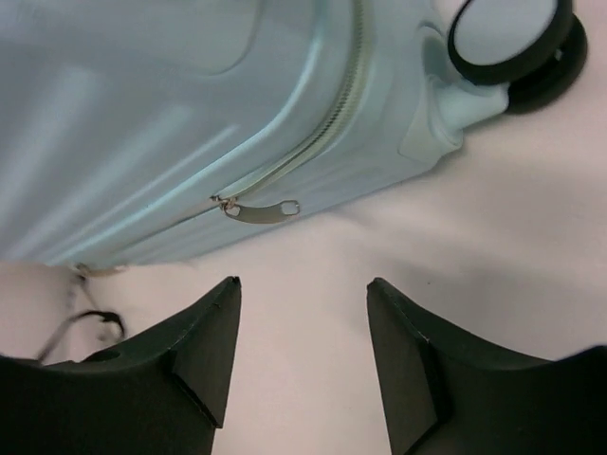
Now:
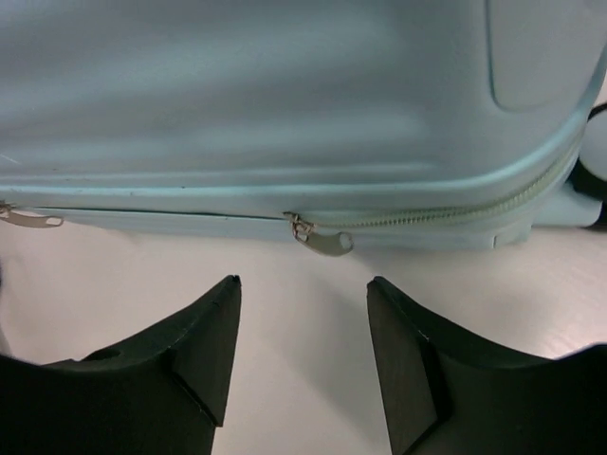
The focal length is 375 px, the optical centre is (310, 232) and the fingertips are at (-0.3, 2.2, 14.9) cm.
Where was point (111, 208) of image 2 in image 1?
[135, 240]
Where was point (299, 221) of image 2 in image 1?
[222, 201]
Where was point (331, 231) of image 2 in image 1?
[261, 201]
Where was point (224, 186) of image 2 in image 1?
[169, 190]
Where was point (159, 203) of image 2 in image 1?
[148, 224]
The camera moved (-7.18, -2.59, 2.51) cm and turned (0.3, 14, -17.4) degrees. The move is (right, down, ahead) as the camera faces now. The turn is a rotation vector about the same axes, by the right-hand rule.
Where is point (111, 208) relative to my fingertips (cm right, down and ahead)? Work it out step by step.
Match in image 1: (135, 240)
Lens distortion: small
Without the rotation = (135, 240) rotated by (-0.3, -14, 17.4) degrees = (14, 167)
Disparity in x = 14 - 111 = -97 px
Pixels from centre = 14 - 310 = -296 px
Depth = (focal length * move right - pixels from centre * move ahead) / disparity = (375 * (-7.18) - (-296) * 2.51) / (-97) = (-2692.5 - (-742.96)) / (-97) = -1949.54 / (-97) = 20.1 cm
Right of the camera = (x - centre x) * depth / focal length = (111 - 310) * 20.1 / 375 = -10.7 cm
Down from the camera = (y - centre y) * depth / focal length = (208 - 232) * 20.1 / 375 = -1.3 cm
Offset = (right, down, depth) - fingertips = (-10.7, -1.3, 20.1) - (-0.3, 2.2, 14.9) = (-10.4, -3.5, 5.2) cm
Between the fingers? no
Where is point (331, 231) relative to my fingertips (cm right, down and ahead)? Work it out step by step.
Match in image 1: (261, 201)
Lens distortion: small
Without the rotation = (261, 201) rotated by (-0.3, -14, 17.4) degrees = (177, 173)
Disparity in x = 177 - 331 = -154 px
Pixels from centre = 177 - 310 = -133 px
Depth = (focal length * move right - pixels from centre * move ahead) / disparity = (375 * (-7.18) - (-133) * 2.51) / (-154) = (-2692.5 - (-333.83)) / (-154) = -2358.67 / (-154) = 15.3 cm
Right of the camera = (x - centre x) * depth / focal length = (331 - 310) * 15.3 / 375 = 0.9 cm
Down from the camera = (y - centre y) * depth / focal length = (231 - 232) * 15.3 / 375 = 0.0 cm
Offset = (right, down, depth) - fingertips = (0.9, 0.0, 15.3) - (-0.3, 2.2, 14.9) = (1.2, -2.2, 0.4) cm
Between the fingers? no
